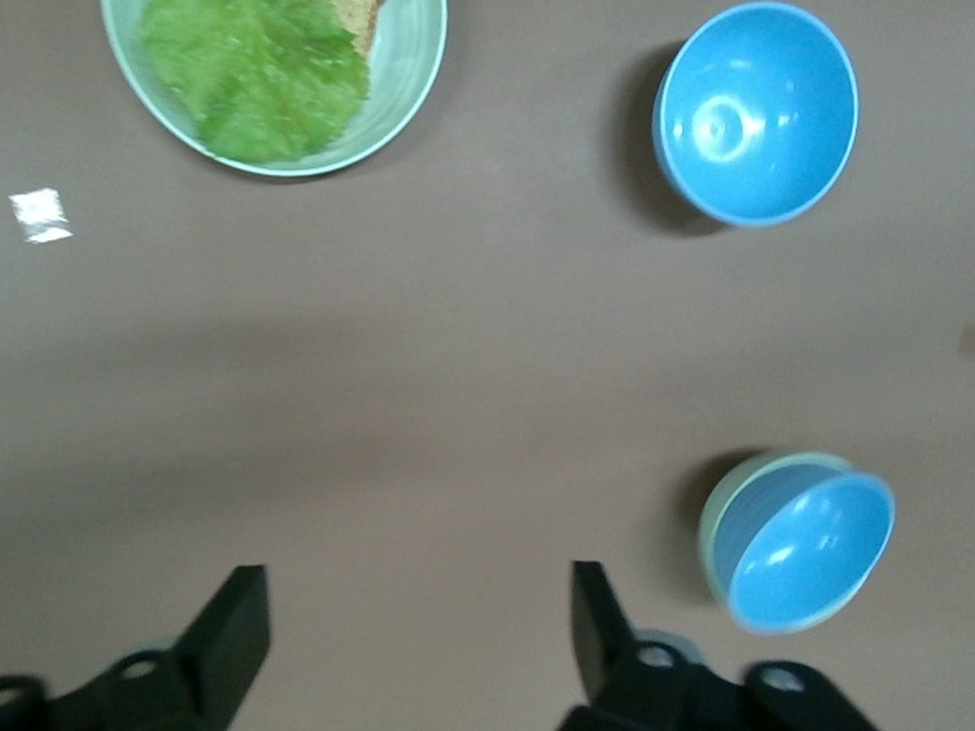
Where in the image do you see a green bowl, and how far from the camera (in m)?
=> (727,504), 0.451 m
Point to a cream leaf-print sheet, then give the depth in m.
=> Cream leaf-print sheet not found
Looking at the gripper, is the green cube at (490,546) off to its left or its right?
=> No green cube visible
